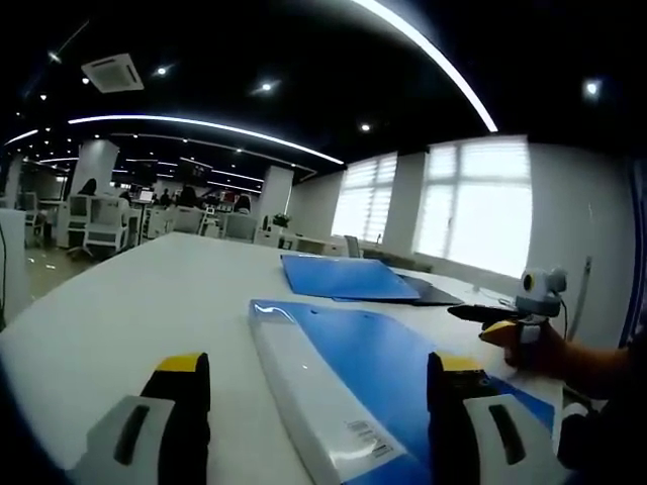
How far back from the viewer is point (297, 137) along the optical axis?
3928mm

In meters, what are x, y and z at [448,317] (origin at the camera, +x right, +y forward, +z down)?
(0.281, 0.396, 0.137)

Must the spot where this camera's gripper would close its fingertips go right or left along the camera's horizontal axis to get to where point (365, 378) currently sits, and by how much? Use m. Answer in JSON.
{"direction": "right", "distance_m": 0.037}

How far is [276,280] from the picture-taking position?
453 mm

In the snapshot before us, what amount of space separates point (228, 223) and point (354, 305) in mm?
2489

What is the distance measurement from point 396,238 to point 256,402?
3379mm

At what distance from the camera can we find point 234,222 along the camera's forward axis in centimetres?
252.7

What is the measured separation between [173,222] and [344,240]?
10.874 feet

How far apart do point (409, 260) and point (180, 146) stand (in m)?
6.06

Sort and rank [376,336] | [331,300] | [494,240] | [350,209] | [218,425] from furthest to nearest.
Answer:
[350,209]
[494,240]
[331,300]
[376,336]
[218,425]

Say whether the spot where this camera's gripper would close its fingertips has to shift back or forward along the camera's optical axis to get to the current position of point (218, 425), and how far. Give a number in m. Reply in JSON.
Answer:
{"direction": "back", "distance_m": 0.042}

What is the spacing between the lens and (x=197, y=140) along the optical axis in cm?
410.1

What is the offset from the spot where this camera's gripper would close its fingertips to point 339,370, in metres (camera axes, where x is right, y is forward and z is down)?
(0.017, 0.024, 0.039)

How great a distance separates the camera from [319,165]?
17.474 feet

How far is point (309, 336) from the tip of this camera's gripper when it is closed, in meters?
0.07

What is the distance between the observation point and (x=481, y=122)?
5.923ft

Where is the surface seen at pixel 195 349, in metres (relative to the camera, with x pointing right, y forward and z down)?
(-0.108, 0.149, 0.081)

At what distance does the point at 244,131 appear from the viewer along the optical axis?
11.323 feet

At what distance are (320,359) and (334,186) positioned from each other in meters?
5.28

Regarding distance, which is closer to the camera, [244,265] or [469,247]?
[244,265]

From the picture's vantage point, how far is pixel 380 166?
3739 mm

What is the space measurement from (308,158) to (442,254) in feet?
13.36

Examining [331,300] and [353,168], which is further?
[353,168]

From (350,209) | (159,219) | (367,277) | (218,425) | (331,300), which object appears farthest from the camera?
(350,209)

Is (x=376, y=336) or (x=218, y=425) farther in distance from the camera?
(x=376, y=336)

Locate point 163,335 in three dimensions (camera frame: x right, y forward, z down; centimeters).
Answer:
(-14.5, 14.6, 7.4)

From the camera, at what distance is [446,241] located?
2475 mm
